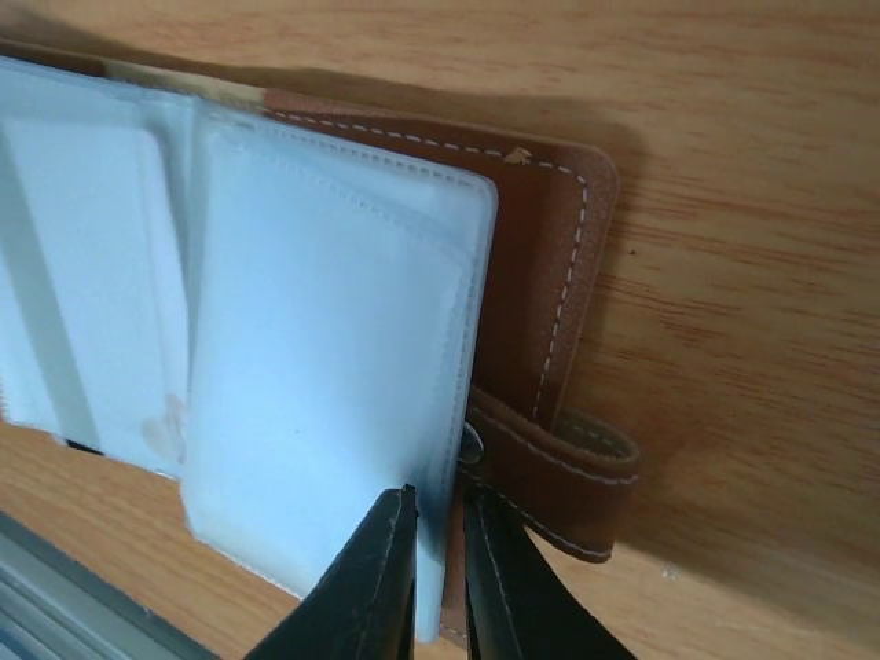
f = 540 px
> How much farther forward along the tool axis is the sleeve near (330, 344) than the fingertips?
About 1.0 cm
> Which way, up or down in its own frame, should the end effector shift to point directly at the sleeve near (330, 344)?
Up
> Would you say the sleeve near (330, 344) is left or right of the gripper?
Left
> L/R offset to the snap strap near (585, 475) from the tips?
Right 2.1 cm
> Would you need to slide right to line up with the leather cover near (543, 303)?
Yep
